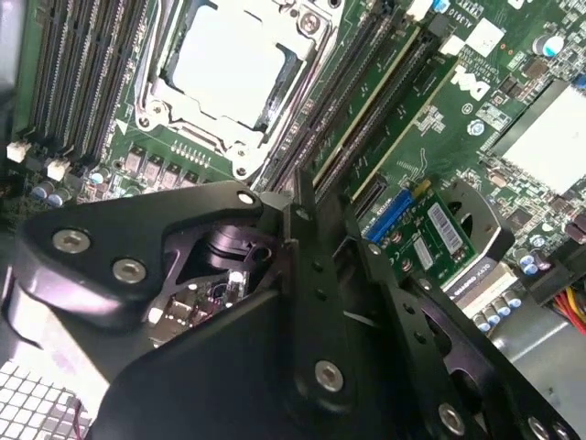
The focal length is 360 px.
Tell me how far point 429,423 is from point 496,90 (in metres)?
0.17

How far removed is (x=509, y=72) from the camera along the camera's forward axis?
169 mm

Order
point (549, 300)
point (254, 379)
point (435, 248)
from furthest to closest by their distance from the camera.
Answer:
1. point (549, 300)
2. point (435, 248)
3. point (254, 379)

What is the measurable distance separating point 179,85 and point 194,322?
0.15 meters

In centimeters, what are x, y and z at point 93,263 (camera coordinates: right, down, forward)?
(-3.7, 0.9, 6.7)

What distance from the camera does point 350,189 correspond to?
185 mm

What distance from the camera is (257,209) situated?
0.370ft

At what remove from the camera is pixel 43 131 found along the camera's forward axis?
0.19m

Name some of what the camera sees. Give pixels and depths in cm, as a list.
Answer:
- ram (356, 124): 18.1 cm

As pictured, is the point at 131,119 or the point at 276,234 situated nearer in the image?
the point at 276,234

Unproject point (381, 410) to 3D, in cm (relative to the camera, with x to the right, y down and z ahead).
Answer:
(1.7, 3.7, 6.9)

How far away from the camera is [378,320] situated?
9.4 centimetres

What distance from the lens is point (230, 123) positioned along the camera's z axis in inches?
7.10

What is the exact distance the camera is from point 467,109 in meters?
0.18

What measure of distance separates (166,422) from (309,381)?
23 millimetres

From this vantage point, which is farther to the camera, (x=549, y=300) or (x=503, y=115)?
(x=549, y=300)

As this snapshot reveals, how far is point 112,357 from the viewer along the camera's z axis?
0.06m
